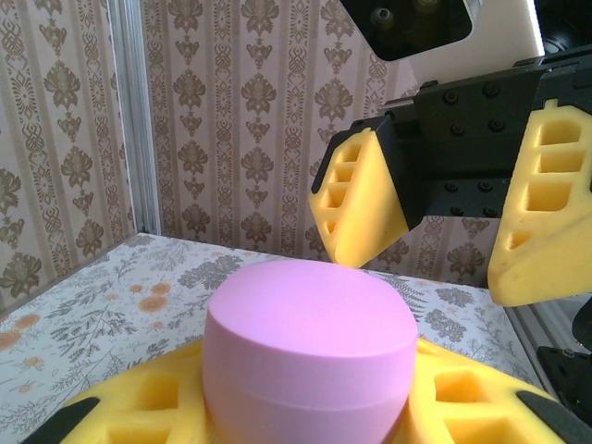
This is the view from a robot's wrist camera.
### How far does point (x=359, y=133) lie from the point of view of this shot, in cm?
16.6

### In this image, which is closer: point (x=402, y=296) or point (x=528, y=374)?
point (x=528, y=374)

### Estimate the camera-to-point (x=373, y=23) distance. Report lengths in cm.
14.0

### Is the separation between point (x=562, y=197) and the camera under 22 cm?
yes

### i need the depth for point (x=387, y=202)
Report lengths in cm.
16.8

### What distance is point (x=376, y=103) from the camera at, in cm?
62.5

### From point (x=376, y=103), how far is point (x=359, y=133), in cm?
50.0

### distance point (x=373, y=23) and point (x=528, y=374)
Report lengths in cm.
48.4

